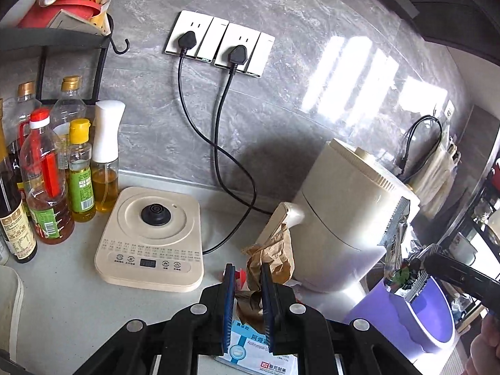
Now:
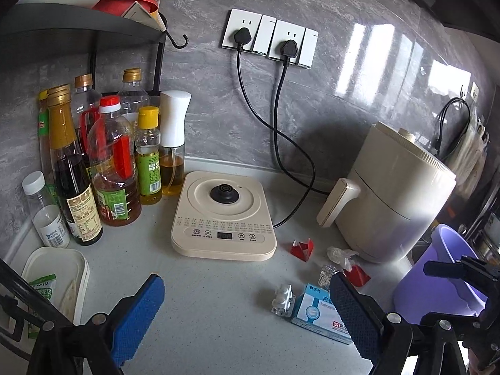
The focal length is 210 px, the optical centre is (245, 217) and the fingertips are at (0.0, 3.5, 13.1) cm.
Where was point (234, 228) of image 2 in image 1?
[159, 255]
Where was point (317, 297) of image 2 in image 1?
[245, 335]
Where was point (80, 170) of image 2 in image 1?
[11, 188]
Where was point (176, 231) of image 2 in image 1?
[99, 255]
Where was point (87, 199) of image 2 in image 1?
[18, 218]
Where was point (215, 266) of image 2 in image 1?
[138, 294]
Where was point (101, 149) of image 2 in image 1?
[32, 165]
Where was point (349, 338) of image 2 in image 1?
out of view
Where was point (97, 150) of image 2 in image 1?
[28, 166]
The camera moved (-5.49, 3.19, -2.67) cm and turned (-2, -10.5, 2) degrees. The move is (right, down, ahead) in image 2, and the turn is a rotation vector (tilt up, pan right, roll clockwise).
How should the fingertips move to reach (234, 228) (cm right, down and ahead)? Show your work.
Same point in image 1: (159, 255)
Lens distortion: too large to triangulate
Estimated depth ≈ 34.6 cm
Right of the camera = (x − centre x) × depth ÷ focal length = (234 − 245) × 34.6 ÷ 210 = -1.8 cm
Down from the camera = (y − centre y) × depth ÷ focal length = (228 − 217) × 34.6 ÷ 210 = 1.8 cm
Offset = (right, down, depth) − fingertips = (-1.8, 1.8, 34.6) − (0.0, 3.5, 13.1) = (-1.8, -1.7, 21.5) cm
If I closed now, would that point be between the fingertips? no
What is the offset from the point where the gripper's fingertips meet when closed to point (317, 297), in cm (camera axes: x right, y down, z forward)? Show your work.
Same point in image 1: (245, 335)
Lens distortion: too large to triangulate
Estimated depth ≈ 27.8 cm
Right of the camera ≈ 10.6 cm
Down from the camera ≈ 11.8 cm
Offset = (right, down, depth) − fingertips = (10.6, 11.8, 27.8) − (0.0, 3.5, 13.1) = (10.6, 8.3, 14.7) cm
If I closed now, would that point be between the fingertips? no
